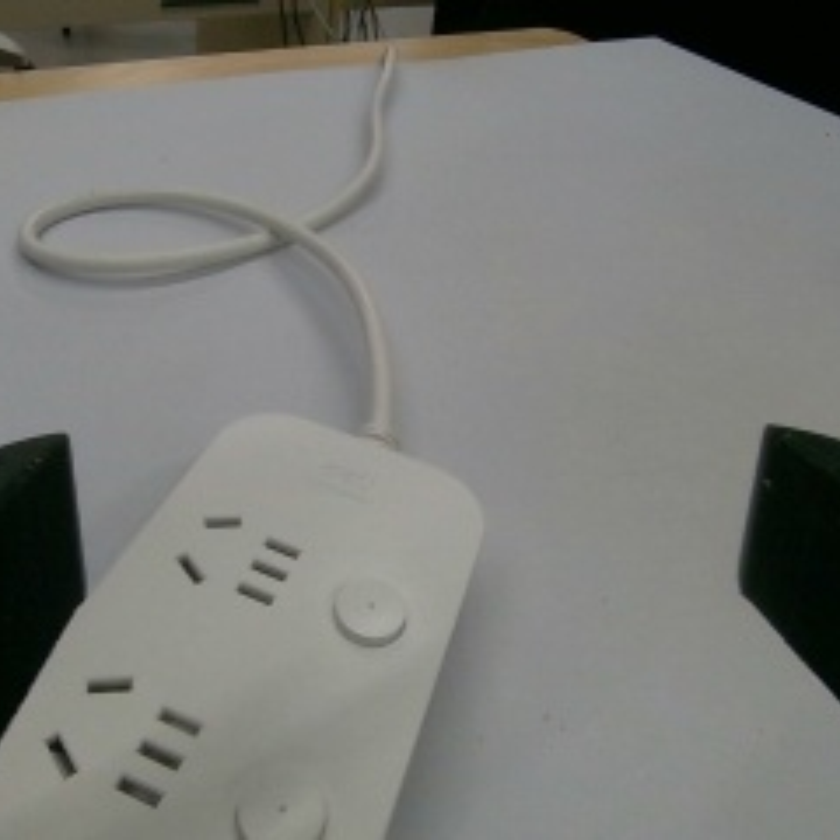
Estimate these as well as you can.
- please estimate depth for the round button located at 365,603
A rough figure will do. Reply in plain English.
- Relative to the camera, the round button located at 365,603 sits at a depth of 6 inches.
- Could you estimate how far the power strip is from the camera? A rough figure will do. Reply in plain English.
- In camera coordinates, the power strip has a depth of 5 inches.
